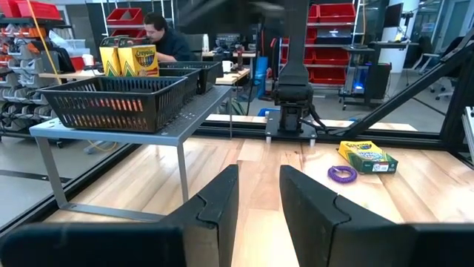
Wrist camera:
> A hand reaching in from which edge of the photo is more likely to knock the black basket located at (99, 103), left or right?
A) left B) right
A
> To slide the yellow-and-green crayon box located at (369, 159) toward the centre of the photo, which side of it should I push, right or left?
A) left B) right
B
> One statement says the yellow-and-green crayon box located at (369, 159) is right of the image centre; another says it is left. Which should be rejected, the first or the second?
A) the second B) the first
A
